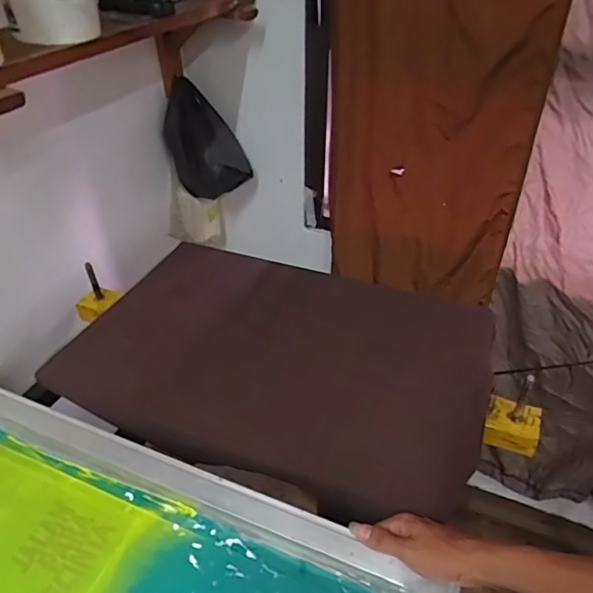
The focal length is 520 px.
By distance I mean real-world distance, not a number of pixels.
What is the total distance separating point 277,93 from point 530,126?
1.569 feet

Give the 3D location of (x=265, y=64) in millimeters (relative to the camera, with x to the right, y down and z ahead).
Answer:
(-61, -455, 1018)

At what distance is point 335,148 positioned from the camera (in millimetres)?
1077

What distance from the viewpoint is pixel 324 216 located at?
1.213 metres

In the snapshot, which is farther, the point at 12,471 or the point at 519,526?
the point at 519,526

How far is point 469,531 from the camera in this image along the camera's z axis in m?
1.448

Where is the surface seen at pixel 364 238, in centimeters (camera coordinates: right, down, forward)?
(15.9, -13.5, 120.5)

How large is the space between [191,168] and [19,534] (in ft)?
2.563

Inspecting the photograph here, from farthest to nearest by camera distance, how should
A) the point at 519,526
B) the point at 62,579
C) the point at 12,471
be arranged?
the point at 519,526, the point at 12,471, the point at 62,579

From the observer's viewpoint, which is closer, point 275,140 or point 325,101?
point 325,101

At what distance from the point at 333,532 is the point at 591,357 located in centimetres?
76.8

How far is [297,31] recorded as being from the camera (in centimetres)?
95.9

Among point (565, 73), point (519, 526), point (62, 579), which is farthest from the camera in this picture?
point (519, 526)

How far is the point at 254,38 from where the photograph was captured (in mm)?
954

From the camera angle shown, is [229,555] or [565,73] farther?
[565,73]

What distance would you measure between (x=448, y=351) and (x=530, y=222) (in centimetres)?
36.4

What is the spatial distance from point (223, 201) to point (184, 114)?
238 millimetres

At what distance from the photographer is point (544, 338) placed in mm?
1139

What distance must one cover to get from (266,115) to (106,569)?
868 mm

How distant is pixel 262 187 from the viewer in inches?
47.90

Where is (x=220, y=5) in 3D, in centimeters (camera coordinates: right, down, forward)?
(-13.3, -51.3, 91.5)

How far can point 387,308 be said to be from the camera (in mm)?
862

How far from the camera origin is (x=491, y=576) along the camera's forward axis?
474 mm
